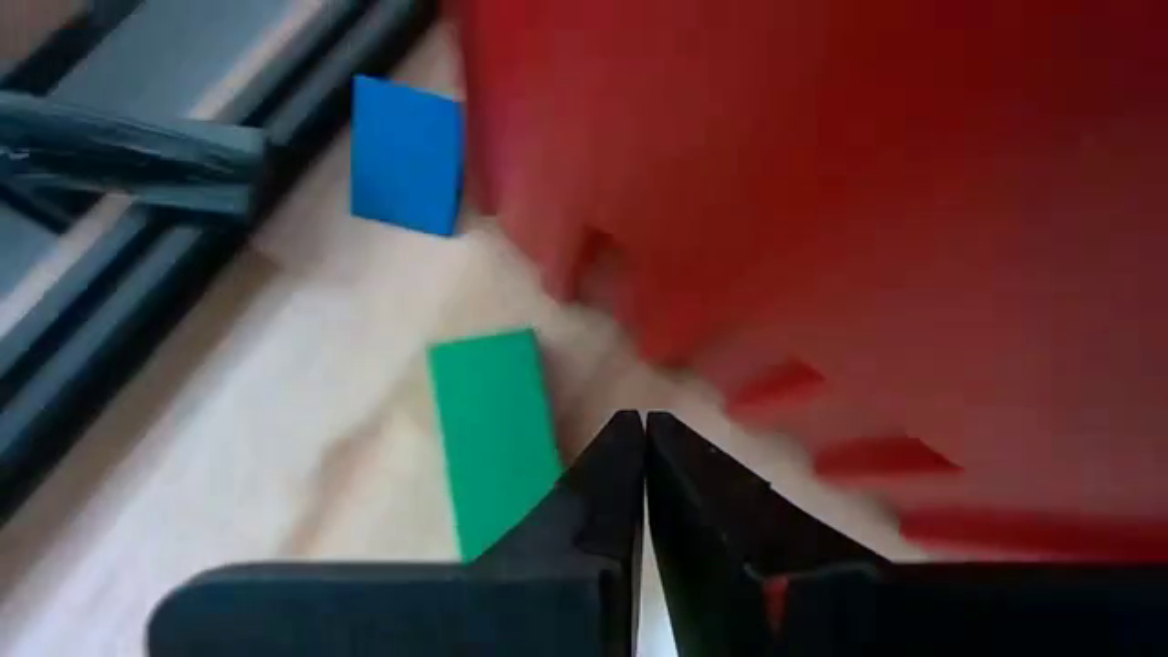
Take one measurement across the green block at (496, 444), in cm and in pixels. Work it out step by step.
Real size ~ 2.8 cm
Endpoints: (445, 453), (553, 435)
Apparent size = sqrt((553 - 445)**2 + (453 - 435)**2) = 109 px
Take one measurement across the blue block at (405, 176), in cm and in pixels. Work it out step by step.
Real size ~ 3.8 cm
Endpoints: (403, 225), (410, 90)
Apparent size = sqrt((410 - 403)**2 + (225 - 90)**2) = 135 px
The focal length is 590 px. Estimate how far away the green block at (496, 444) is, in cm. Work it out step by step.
Distance from the camera = focal length * real size / apparent size = 590 * 2.8 / 109 = 15.2 cm
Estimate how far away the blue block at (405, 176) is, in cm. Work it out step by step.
Distance from the camera = focal length * real size / apparent size = 590 * 3.8 / 135 = 16.6 cm
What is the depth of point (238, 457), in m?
0.16
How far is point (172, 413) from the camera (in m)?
0.16
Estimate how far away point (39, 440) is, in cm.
14.2
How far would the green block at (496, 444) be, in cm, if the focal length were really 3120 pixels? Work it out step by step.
Distance from the camera = focal length * real size / apparent size = 3120 * 2.8 / 109 = 80.1 cm
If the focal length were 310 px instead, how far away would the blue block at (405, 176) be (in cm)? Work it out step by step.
Distance from the camera = focal length * real size / apparent size = 310 * 3.8 / 135 = 8.7 cm
